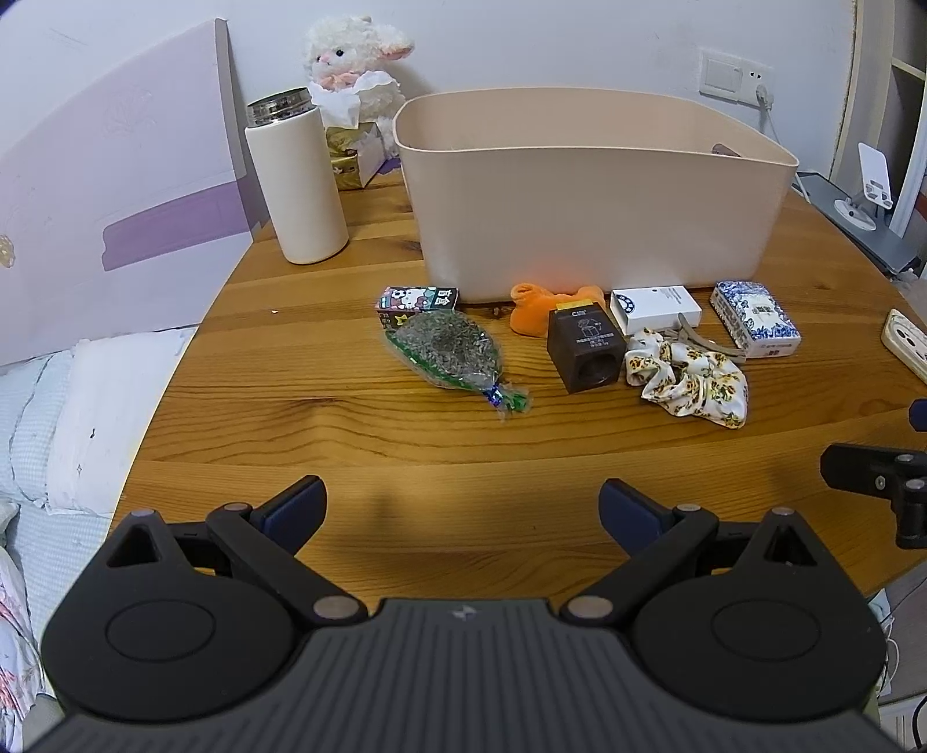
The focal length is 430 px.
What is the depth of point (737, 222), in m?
0.24
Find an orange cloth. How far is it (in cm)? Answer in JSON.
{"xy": [536, 302], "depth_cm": 26.0}
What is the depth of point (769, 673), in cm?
3.7
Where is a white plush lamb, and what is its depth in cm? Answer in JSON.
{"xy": [346, 51], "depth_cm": 43.3}
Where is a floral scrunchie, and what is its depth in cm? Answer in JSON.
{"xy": [710, 388], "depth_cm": 21.0}
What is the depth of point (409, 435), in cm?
23.0
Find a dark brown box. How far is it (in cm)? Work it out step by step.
Location: (587, 346)
Opposite edges: (577, 307), (596, 387)
Size in the image = √((596 − 577)² + (387 − 307)²) = 82 px
True size ≈ 4.6 cm
Distance = focal length × true size / size in the image = 430 × 4.6 / 82 = 24.1 cm
